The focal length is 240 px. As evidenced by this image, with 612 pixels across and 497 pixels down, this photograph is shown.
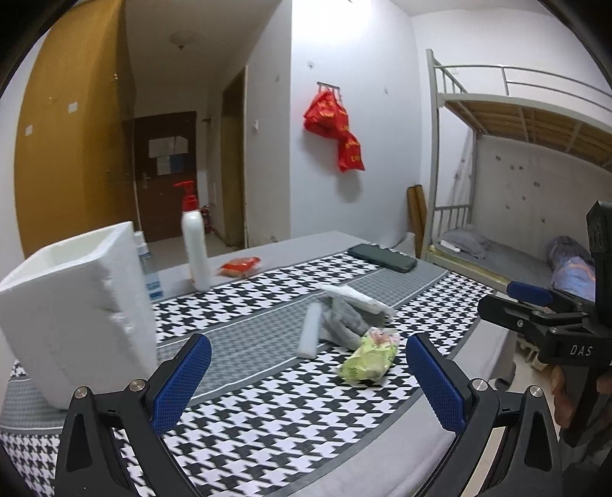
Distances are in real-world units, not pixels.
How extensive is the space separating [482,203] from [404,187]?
2.670 ft

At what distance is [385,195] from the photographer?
1974 millimetres

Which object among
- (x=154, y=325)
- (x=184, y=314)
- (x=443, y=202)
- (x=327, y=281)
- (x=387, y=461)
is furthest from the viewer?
(x=443, y=202)

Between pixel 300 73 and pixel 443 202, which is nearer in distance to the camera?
pixel 300 73

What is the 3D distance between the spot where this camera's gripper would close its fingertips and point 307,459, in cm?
12.7

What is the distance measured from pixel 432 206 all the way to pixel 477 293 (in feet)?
3.661

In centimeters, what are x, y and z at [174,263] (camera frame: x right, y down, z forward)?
(-155.7, -2.6, 243.6)

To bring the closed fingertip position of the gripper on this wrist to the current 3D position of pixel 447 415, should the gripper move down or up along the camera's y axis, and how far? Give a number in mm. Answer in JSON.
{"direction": "down", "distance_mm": 20}

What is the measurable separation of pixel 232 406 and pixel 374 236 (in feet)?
6.630

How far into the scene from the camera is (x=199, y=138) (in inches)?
121.25

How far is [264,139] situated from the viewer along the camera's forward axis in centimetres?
158.0

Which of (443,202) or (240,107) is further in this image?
(240,107)

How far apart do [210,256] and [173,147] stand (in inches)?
78.38

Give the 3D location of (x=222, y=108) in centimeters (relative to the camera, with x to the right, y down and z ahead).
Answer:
(-104.8, -192.9, 226.8)

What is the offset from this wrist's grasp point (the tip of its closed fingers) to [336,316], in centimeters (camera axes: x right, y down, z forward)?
(3.5, 2.6, 14.8)

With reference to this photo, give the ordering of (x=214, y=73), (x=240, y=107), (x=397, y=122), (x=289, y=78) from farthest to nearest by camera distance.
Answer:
1. (x=214, y=73)
2. (x=240, y=107)
3. (x=397, y=122)
4. (x=289, y=78)

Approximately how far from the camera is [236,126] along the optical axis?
2373 mm

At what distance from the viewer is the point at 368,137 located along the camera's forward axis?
65.17 inches

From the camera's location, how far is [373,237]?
2055mm

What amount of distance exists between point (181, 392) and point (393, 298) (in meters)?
0.368

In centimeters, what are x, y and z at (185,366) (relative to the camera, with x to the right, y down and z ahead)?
(-5.1, 4.2, 8.2)

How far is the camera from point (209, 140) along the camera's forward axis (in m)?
2.928

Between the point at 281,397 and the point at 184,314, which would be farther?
the point at 184,314

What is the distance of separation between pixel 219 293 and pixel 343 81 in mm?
1755

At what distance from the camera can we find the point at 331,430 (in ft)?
0.576

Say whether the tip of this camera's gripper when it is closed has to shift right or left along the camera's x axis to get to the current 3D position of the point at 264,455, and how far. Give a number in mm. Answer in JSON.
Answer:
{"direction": "left", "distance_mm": 37}

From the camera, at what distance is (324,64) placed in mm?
1208
